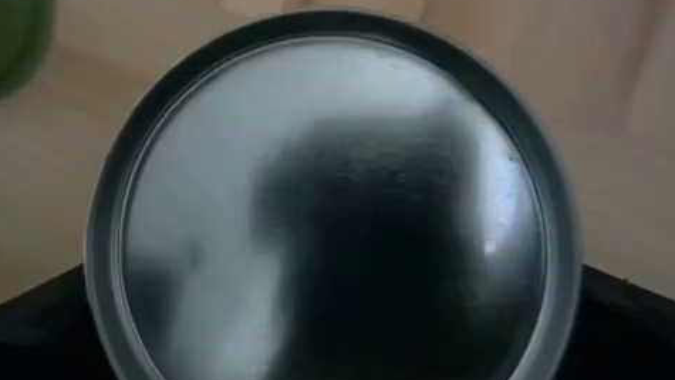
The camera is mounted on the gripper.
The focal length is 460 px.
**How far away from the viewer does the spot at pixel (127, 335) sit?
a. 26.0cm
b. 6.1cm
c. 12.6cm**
b

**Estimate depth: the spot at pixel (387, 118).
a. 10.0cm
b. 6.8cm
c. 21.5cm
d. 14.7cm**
b

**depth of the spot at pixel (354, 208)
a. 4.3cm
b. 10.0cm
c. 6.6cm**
c

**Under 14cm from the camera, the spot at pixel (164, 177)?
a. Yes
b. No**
a

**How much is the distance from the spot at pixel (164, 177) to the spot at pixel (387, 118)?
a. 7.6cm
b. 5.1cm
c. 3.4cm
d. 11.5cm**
c

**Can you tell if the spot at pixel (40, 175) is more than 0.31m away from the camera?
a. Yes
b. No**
b

